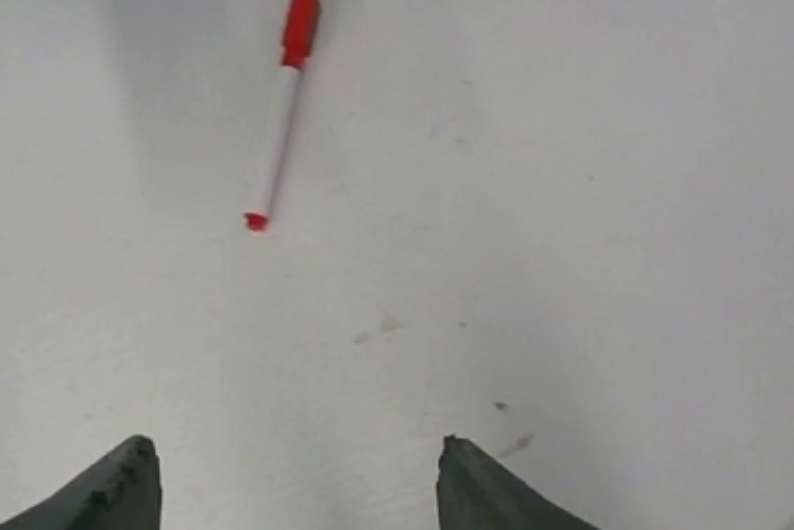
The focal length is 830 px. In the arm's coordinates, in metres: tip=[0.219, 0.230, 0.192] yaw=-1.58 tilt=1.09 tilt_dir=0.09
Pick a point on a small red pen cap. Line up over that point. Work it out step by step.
Small red pen cap: at (301, 18)
Spot straight below the gripper: (386, 493)
Gap right in the image ≈ -0.033 m
Gap up in the image ≈ 0.198 m
Image right, in the arm's axes = (cos(yaw), sin(yaw)) = (cos(-1.58), sin(-1.58)) = (-0.009, -1.000)
Image up, in the arm's axes = (-sin(yaw), cos(yaw)) = (1.000, -0.009)
Move = gap right * image right + gap up * image up = -0.033 * (-0.009, -1.000) + 0.198 * (1.000, -0.009) = (0.198, 0.031) m
Goal = tip + move = (0.219, 0.230) + (0.198, 0.031) = (0.417, 0.261) m
Distance to move = sqrt(0.198^2 + 0.031^2) = 0.200 m
Lined up to begin with (within 0.02 m)? 0.200 >= 0.02, so no
